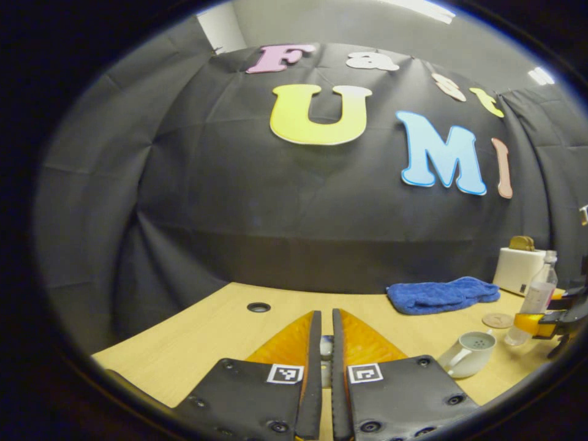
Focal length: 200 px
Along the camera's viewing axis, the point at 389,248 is 0.553 m out.
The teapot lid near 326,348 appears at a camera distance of 0.084 m.
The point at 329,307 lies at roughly 0.479 m from the camera.
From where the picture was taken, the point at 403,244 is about 0.544 m away.
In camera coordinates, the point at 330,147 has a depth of 0.588 m.
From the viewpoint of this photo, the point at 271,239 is 0.603 m away.
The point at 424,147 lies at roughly 0.535 m from the camera.
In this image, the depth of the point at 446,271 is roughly 0.515 m.
